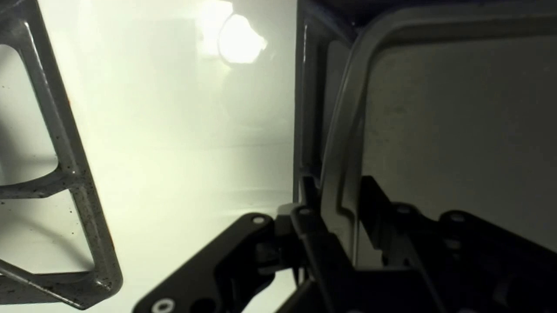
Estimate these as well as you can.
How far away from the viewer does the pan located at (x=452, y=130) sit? 0.192 metres
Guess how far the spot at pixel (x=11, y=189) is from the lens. 0.203 metres
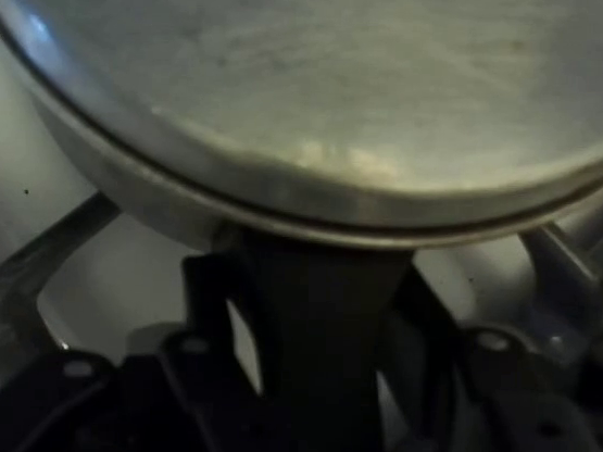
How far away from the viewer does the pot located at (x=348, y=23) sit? 0.131 metres
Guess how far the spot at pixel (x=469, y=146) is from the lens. 0.133 metres
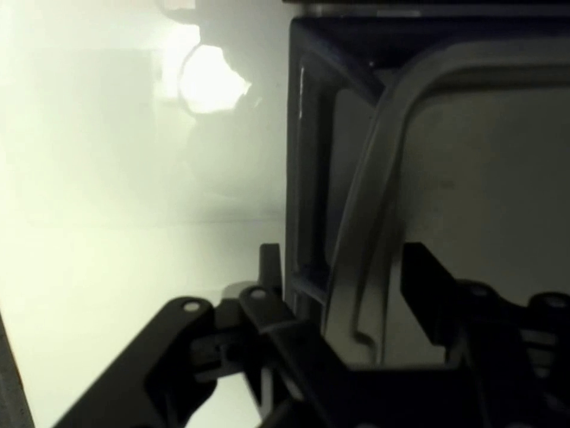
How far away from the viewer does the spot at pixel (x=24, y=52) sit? 0.168 metres
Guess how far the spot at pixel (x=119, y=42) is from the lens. 0.169 metres
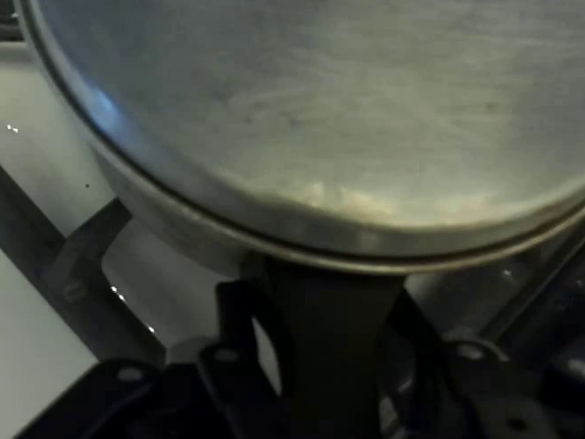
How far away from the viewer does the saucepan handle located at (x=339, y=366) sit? 0.136 metres
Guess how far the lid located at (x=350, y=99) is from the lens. 0.142 metres
